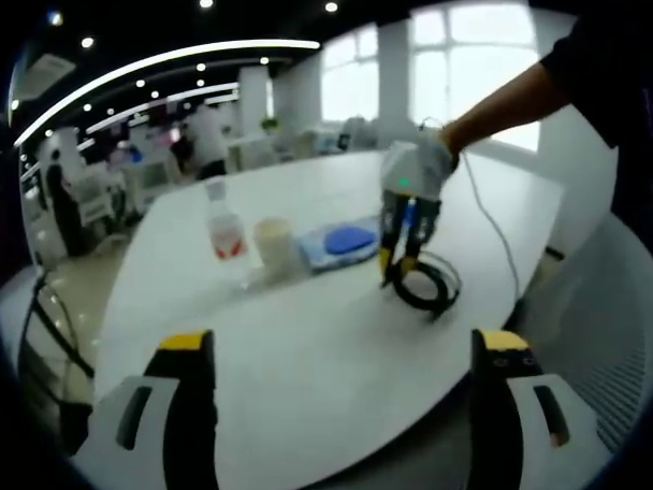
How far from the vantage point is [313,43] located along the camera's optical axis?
127.03 inches

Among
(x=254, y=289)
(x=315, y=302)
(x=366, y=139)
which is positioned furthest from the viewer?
(x=366, y=139)

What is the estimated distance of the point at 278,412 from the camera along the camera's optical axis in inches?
7.37

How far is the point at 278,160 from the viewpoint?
2973 mm

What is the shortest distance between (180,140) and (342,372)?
8.309 feet

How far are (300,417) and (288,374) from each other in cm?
5.6

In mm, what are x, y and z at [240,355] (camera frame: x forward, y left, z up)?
(249, 110, -138)

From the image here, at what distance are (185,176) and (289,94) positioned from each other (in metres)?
4.260

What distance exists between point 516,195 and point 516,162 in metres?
1.509

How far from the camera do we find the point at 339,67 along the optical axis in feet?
10.770

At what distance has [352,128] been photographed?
2.476 meters

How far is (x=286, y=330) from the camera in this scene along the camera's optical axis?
0.933 ft

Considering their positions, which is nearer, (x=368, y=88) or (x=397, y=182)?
(x=397, y=182)

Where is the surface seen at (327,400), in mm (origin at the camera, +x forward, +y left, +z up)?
(200, 2, -163)

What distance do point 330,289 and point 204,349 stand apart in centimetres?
27.7

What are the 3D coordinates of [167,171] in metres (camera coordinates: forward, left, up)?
(1.772, 1.596, 0.704)

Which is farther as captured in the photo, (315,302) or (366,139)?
(366,139)

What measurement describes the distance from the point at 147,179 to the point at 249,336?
2.490m

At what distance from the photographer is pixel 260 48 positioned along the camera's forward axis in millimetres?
3565

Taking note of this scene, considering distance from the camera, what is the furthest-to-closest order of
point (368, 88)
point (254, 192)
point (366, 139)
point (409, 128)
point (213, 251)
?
point (368, 88), point (366, 139), point (409, 128), point (254, 192), point (213, 251)

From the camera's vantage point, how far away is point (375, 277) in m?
0.368

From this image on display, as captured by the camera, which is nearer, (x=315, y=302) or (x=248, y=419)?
(x=248, y=419)

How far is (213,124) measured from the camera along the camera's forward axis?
2155 millimetres
